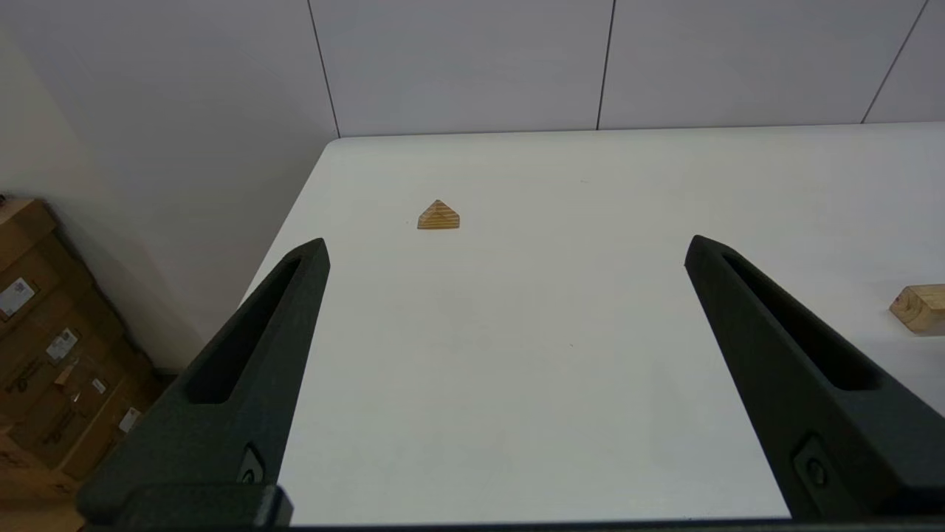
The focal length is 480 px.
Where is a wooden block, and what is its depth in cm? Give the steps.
Location: (917, 307)
Edge pixels: (917, 285), (917, 332)
Apparent size = 332 − 285 = 47 px
Physical size ≈ 4.1 cm
Distance = focal length × physical size / apparent size = 480 × 4.1 / 47 = 41.9 cm
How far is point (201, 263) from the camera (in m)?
0.917
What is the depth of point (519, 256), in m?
0.504
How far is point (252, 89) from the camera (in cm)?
68.7
